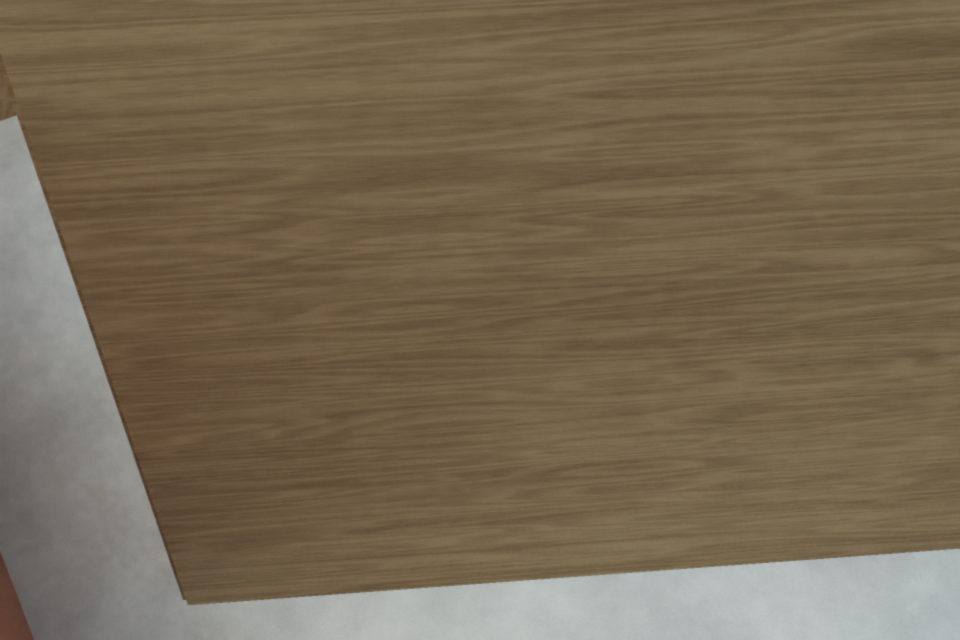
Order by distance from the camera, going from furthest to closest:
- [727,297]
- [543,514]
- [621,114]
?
[543,514]
[727,297]
[621,114]

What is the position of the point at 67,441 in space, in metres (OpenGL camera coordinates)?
(-0.250, -0.074, -0.859)

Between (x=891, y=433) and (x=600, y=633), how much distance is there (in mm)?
194

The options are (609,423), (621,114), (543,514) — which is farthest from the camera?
(543,514)

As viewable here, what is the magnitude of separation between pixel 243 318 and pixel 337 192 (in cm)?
8.6

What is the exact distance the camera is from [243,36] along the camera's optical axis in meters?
0.484

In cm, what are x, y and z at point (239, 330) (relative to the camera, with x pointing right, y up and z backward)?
(-10.3, -0.4, -60.6)

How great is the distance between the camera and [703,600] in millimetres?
793

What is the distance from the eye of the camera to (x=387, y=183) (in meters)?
0.545

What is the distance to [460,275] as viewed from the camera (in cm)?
59.0

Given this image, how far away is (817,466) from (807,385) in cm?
7.5

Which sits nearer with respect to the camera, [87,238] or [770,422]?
[87,238]

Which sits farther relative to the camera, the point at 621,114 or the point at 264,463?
the point at 264,463

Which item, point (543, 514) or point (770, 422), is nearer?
point (770, 422)

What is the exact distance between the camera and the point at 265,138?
0.521 metres

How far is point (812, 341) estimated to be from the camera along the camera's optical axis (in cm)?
64.6

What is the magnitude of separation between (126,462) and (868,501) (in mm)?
429

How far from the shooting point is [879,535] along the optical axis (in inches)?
31.23

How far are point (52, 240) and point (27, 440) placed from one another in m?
0.163

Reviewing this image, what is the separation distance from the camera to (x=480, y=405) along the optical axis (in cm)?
66.4

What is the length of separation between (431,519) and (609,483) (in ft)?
0.311

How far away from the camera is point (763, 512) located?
2.503ft

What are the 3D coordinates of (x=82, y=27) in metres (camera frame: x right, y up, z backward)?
(-0.133, 0.098, -0.475)
